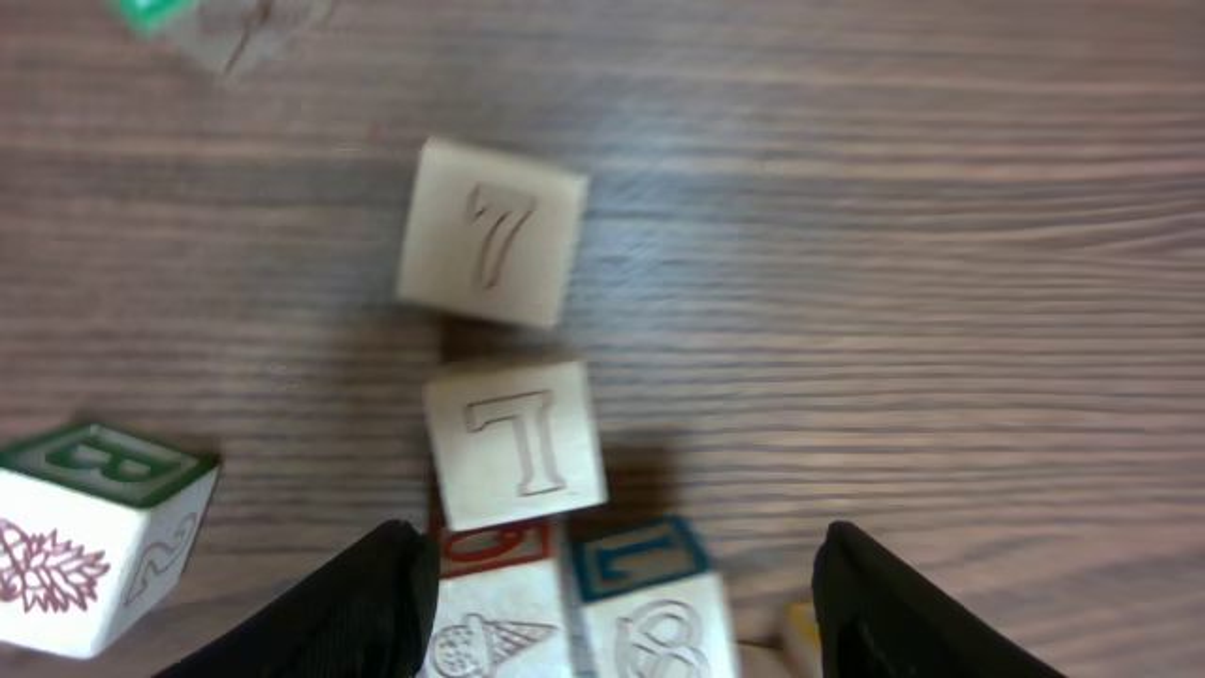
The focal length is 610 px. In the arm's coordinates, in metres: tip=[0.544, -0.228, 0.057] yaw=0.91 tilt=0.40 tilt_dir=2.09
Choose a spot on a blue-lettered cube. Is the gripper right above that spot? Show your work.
Blue-lettered cube: pixel (654, 601)
Spot straight below the gripper: (578, 498)
Gap right in the picture ≈ 0.016 m
Gap up in the picture ≈ -0.022 m
Picture right, in the arm's axes = (cos(yaw), sin(yaw)) = (cos(0.91), sin(0.91)) = (0.614, 0.790)
Picture up, in the arm's axes = (-sin(yaw), cos(yaw)) = (-0.790, 0.614)
Move = gap right * picture right + gap up * picture up = 0.016 * (0.614, 0.790) + (-0.022) * (-0.790, 0.614) = (0.027, -0.001) m
Goal = tip + move = (0.544, -0.228) + (0.027, -0.001) = (0.571, -0.229) m
Length of the move = sqrt(0.027^2 + (-0.001)^2) = 0.027 m
Lined up (within 0.02 m)? 0.027 >= 0.02, so no
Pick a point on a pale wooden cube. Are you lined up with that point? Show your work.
Pale wooden cube: pixel (496, 204)
Spot straight below the gripper: (578, 498)
Gap right in the picture ≈ -0.016 m
Gap up in the picture ≈ 0.057 m
Picture right, in the arm's axes = (cos(yaw), sin(yaw)) = (cos(0.91), sin(0.91)) = (0.614, 0.790)
Picture up, in the arm's axes = (-sin(yaw), cos(yaw)) = (-0.790, 0.614)
Move = gap right * picture right + gap up * picture up = -0.016 * (0.614, 0.790) + 0.057 * (-0.790, 0.614) = (-0.055, 0.022) m
Goal = tip + move = (0.544, -0.228) + (-0.055, 0.022) = (0.489, -0.206) m
Length of the move = sqrt((-0.055)^2 + 0.022^2) = 0.059 m
Lined up (within 0.02 m)? 0.059 >= 0.02, so no
